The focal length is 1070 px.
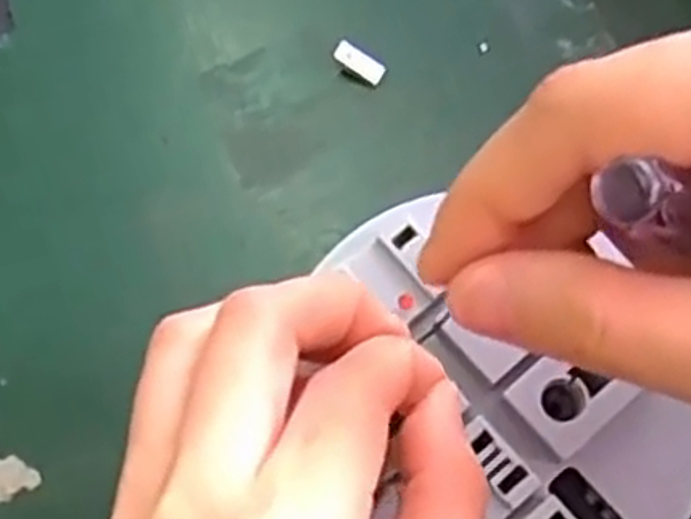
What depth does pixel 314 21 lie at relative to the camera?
0.986ft

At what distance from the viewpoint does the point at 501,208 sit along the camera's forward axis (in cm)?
18.3

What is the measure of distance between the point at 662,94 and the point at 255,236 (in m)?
0.153

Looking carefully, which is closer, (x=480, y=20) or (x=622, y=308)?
(x=622, y=308)

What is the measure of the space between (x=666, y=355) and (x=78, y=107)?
0.616ft

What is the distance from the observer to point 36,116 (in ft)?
0.975

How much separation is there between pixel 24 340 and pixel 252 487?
0.118 m

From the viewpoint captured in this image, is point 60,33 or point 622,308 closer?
point 622,308

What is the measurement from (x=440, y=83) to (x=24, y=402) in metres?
0.140

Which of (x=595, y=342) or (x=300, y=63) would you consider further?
(x=300, y=63)

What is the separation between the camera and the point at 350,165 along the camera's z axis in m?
0.298

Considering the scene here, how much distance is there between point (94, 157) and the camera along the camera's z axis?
296mm

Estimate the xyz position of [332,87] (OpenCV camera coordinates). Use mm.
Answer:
(-4, -47, 297)

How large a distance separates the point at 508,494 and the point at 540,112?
0.346 feet

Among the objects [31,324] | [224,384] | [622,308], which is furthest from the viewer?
[31,324]

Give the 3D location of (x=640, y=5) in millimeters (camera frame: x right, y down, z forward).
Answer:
(82, -70, 299)

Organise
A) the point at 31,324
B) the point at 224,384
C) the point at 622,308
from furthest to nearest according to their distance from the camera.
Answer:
1. the point at 31,324
2. the point at 224,384
3. the point at 622,308

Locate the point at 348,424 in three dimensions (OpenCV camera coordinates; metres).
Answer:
(0.001, 0.031, 0.202)

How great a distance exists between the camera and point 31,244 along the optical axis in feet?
0.948

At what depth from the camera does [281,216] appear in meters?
0.298

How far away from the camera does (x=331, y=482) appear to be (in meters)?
0.190

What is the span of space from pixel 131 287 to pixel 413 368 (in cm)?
9.6

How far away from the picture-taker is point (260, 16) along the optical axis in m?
0.302
